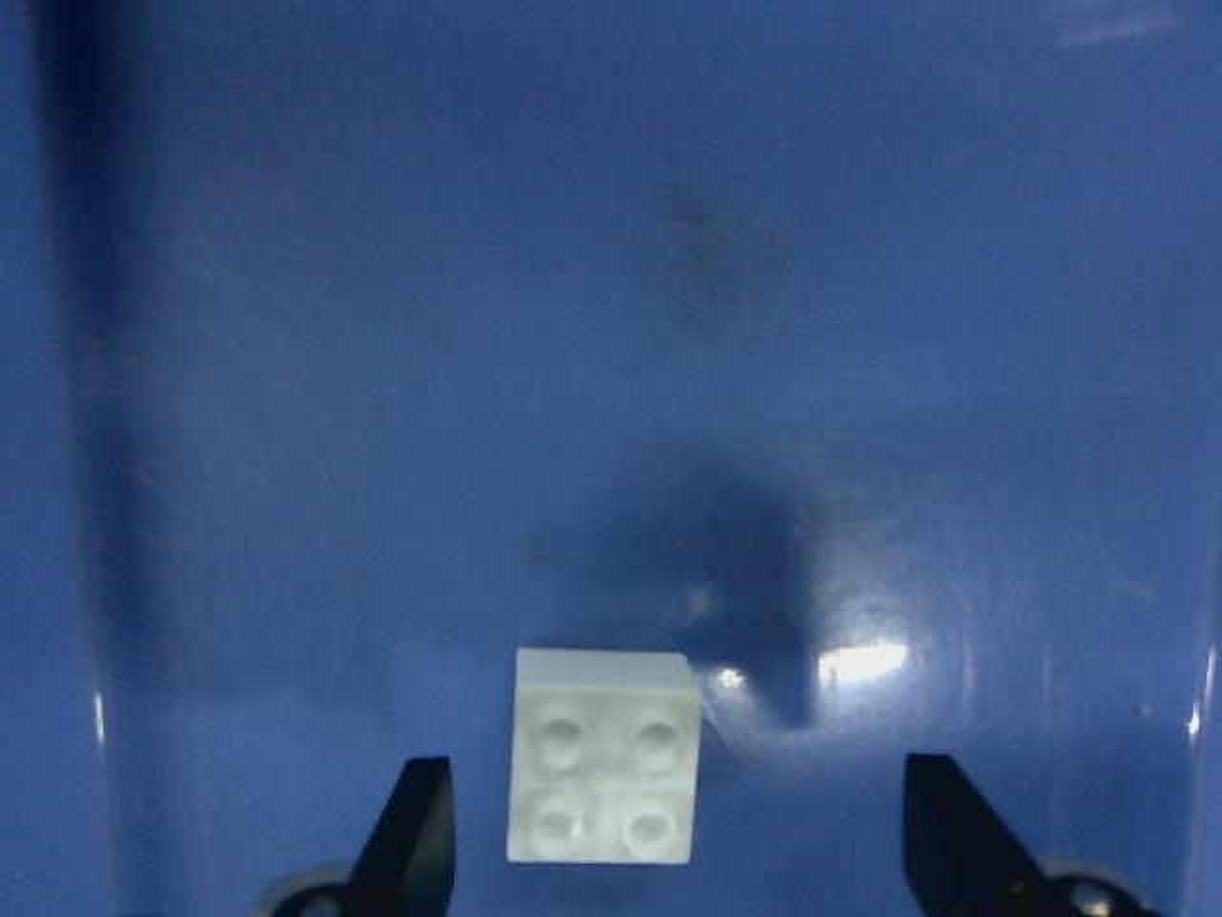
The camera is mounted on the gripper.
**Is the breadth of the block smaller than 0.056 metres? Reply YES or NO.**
YES.

